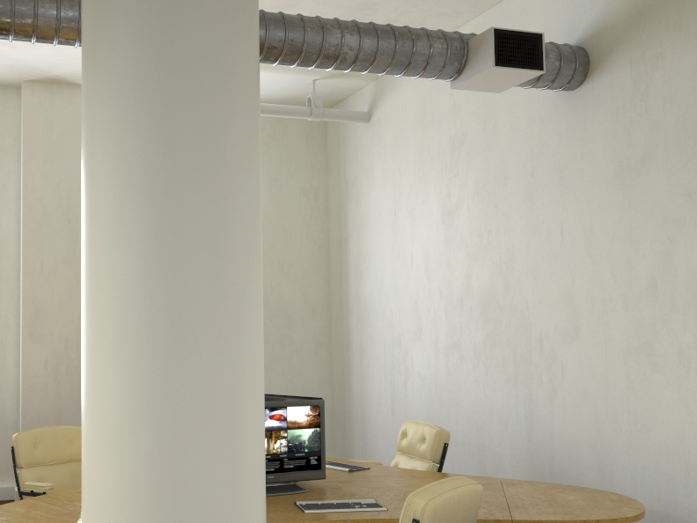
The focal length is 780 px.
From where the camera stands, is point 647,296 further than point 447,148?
No

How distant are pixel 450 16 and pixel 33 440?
16.3 ft

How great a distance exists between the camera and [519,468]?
21.5 feet

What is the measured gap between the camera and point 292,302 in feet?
30.6

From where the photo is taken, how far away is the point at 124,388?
1923mm

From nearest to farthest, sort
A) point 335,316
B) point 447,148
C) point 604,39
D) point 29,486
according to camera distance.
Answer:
point 29,486
point 604,39
point 447,148
point 335,316

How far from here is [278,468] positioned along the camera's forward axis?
191 inches

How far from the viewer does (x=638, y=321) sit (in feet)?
18.4

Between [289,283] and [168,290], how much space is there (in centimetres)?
739

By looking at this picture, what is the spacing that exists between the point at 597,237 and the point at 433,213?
6.58 ft

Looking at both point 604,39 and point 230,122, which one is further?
point 604,39

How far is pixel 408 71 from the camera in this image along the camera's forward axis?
5.50 meters

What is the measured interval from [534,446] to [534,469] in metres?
0.18

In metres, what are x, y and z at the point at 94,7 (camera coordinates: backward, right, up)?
(-2.07, -0.69, 0.70)

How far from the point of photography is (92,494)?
1958 mm

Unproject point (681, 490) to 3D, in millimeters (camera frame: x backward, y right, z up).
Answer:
(-5276, 1988, -1410)

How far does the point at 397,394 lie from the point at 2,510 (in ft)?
15.6

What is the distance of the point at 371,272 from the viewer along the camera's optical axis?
28.5ft

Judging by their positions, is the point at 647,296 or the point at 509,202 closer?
the point at 647,296

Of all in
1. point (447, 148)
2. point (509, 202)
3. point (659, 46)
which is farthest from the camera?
point (447, 148)

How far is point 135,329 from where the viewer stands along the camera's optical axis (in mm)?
1933

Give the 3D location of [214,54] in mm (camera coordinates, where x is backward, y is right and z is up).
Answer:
(-2053, -352, 548)

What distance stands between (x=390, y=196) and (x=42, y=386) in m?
4.12
